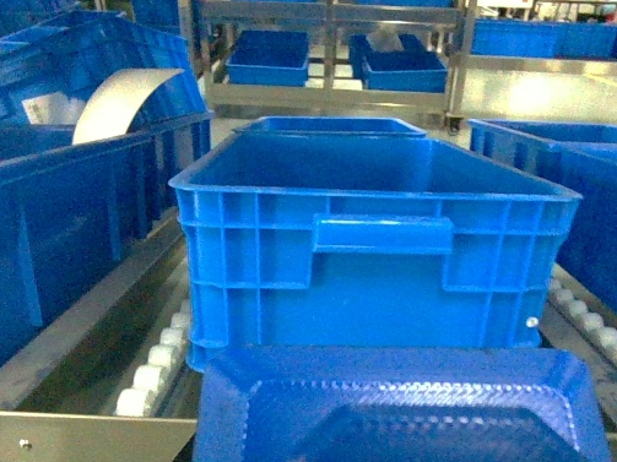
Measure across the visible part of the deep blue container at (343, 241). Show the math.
Actual span ~ 29.1 cm
Endpoints: (189, 253), (568, 226)
Apparent span = sqrt((568 - 189)**2 + (253 - 226)**2) = 380 px
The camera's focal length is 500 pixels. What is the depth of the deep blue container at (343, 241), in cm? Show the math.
Depth = focal length * actual span / apparent span = 500 * 29.1 / 380 = 38.3 cm
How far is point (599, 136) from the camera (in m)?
1.126
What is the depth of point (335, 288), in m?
0.390
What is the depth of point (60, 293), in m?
0.501
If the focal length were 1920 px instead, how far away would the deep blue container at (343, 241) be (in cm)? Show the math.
Depth = focal length * actual span / apparent span = 1920 * 29.1 / 380 = 147.0 cm
